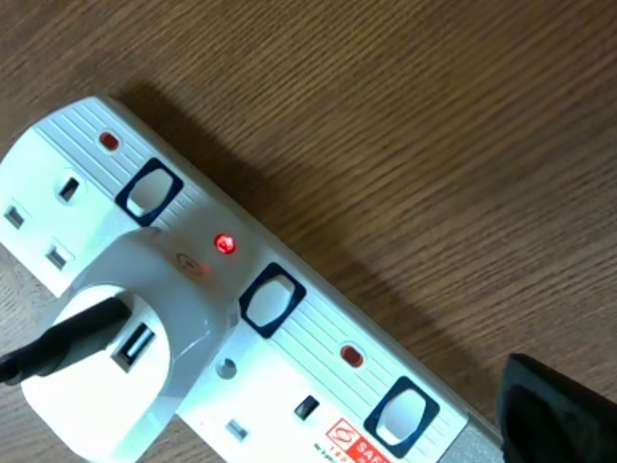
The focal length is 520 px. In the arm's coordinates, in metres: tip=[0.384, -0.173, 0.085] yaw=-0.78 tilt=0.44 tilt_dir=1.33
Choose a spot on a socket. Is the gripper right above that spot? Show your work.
Socket: at (285, 365)
Going straight down, the gripper lands at: (303, 283)
Gap right in the image ~ -0.004 m
Gap up in the image ~ -0.025 m
Image right, in the arm's axes = (cos(yaw), sin(yaw)) = (cos(-0.78), sin(-0.78)) = (0.711, -0.703)
Image up, in the arm's axes = (-sin(yaw), cos(yaw)) = (0.703, 0.711)
Move = gap right * image right + gap up * image up = -0.004 * (0.711, -0.703) + (-0.025) * (0.703, 0.711) = (-0.020, -0.015) m
Target = tip + move = (0.384, -0.173) + (-0.020, -0.015) = (0.364, -0.188) m
Length of the move = sqrt((-0.020)**2 + (-0.015)**2) = 0.025 m
Lined up (within 0.02 m)? 0.025 >= 0.02, so no
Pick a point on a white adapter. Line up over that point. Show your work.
White adapter: at (132, 349)
Going straight down, the gripper lands at: (303, 283)
Gap right in the image ~ -0.040 m
Gap up in the image ~ -0.012 m
Image right, in the arm's axes = (cos(yaw), sin(yaw)) = (cos(-0.78), sin(-0.78)) = (0.711, -0.703)
Image up, in the arm's axes = (-sin(yaw), cos(yaw)) = (0.703, 0.711)
Move = gap right * image right + gap up * image up = -0.040 * (0.711, -0.703) + (-0.012) * (0.703, 0.711) = (-0.037, 0.020) m
Target = tip + move = (0.384, -0.173) + (-0.037, 0.020) = (0.347, -0.153) m
Length of the move = sqrt((-0.037)**2 + 0.020**2) = 0.042 m
Already lined up (within 0.02 m)? 0.042 >= 0.02, so no
